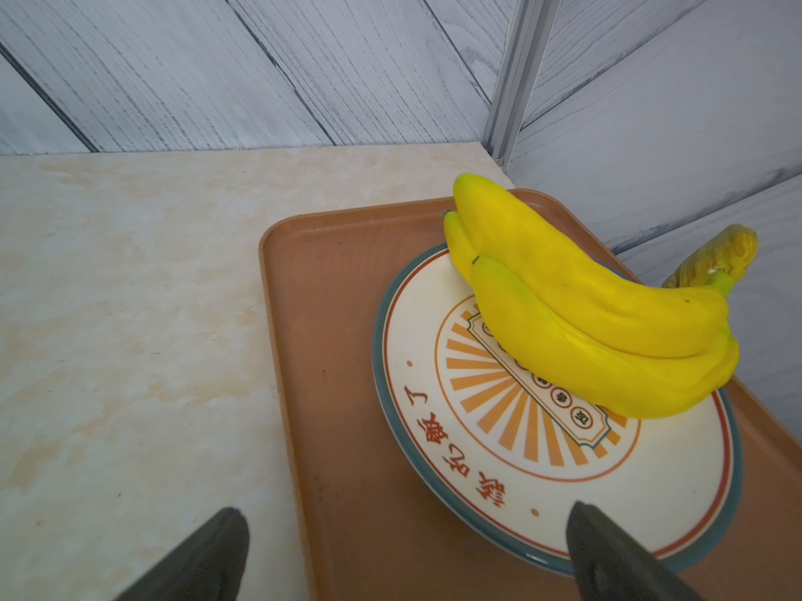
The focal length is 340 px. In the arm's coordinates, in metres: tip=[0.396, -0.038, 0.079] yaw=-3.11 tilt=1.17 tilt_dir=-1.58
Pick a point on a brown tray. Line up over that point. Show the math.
Brown tray: pixel (387, 545)
Where the gripper would land: (397, 544)
Error right in the picture ≈ -0.004 m
Error up in the picture ≈ -0.001 m
Picture right, in the arm's axes = (cos(yaw), sin(yaw)) = (cos(-3.11), sin(-3.11)) = (-1.000, -0.032)
Picture up, in the arm's axes = (-sin(yaw), cos(yaw)) = (0.032, -1.000)
Move = error right × picture right + error up × picture up = -0.004 × (-1.000, -0.032) + (-0.001) × (0.032, -1.000) = (0.004, 0.001) m
Target = tip + move = (0.396, -0.038) + (0.004, 0.001) = (0.400, -0.037) m
Distance to move = √(0.004² + 0.001²) = 0.004 m
Lined up already (within 0.02 m)? 0.004 < 0.02, so yes
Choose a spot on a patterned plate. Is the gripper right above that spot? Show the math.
Patterned plate: pixel (511, 447)
Where the gripper would land: (397, 544)
Error right in the picture ≈ 0.054 m
Error up in the picture ≈ 0.037 m
Picture right, in the arm's axes = (cos(yaw), sin(yaw)) = (cos(-3.11), sin(-3.11)) = (-1.000, -0.032)
Picture up, in the arm's axes = (-sin(yaw), cos(yaw)) = (0.032, -1.000)
Move = error right × picture right + error up × picture up = 0.054 × (-1.000, -0.032) + 0.037 × (0.032, -1.000) = (-0.053, -0.039) m
Target = tip + move = (0.396, -0.038) + (-0.053, -0.039) = (0.343, -0.077) m
Distance to move = √((-0.053)² + (-0.039)²) = 0.066 m
Lined up (within 0.02 m)? 0.066 ≥ 0.02, so no
